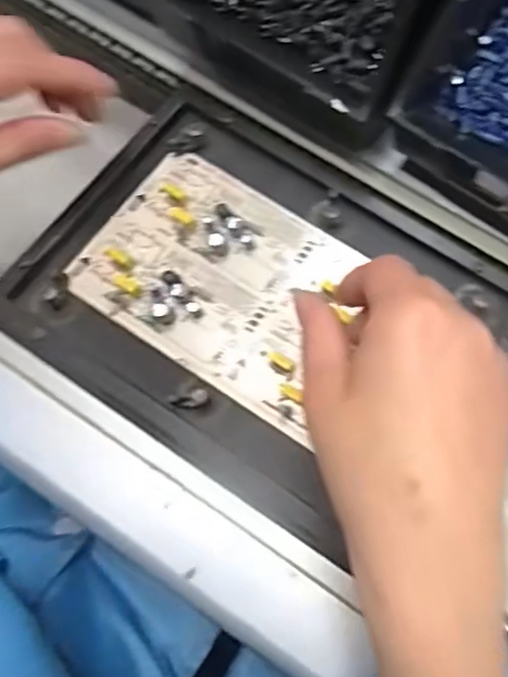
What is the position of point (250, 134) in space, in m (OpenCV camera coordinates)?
(-0.001, -0.130, 0.367)

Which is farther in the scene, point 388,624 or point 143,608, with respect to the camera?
point 143,608

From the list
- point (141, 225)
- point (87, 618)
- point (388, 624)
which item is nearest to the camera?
point (388, 624)

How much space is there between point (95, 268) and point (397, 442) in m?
0.230

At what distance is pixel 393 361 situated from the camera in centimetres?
20.2

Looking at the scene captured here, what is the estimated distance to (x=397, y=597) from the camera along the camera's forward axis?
7.72 inches

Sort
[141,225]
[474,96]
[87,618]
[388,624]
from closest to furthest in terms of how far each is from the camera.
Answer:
[388,624] < [474,96] < [141,225] < [87,618]

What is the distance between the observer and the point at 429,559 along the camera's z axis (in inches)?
7.70

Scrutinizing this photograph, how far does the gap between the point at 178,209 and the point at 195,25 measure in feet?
0.338

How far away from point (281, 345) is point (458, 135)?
15.3 cm

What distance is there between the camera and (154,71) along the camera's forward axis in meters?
0.399

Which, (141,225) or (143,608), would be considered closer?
(141,225)

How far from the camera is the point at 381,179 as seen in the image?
0.346 metres

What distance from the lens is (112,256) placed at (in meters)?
0.367

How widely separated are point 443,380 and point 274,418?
148mm

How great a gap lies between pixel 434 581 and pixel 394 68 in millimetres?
223

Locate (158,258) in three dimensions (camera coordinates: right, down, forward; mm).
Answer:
(-50, -50, 361)

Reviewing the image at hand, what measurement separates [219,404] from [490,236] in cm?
17.9

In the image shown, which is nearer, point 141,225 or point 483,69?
point 483,69

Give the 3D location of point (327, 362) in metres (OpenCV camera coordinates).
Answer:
(0.030, 0.007, 0.234)

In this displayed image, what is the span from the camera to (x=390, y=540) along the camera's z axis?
0.196m

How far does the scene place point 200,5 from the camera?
12.90 inches

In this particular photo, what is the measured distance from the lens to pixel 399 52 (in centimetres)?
26.4
